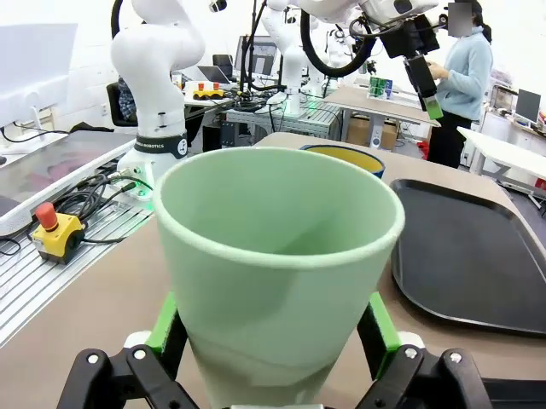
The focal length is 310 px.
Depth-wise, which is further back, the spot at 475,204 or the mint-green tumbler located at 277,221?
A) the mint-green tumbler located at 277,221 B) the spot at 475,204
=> B)
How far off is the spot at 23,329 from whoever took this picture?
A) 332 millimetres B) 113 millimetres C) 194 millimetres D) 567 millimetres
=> C)
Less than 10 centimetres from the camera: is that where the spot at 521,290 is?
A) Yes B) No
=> B)
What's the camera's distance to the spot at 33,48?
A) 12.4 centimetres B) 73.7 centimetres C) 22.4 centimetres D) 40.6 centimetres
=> B)
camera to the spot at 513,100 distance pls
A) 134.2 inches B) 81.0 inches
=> A)
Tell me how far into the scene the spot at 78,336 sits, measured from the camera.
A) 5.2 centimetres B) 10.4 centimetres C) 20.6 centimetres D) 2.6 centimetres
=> C)
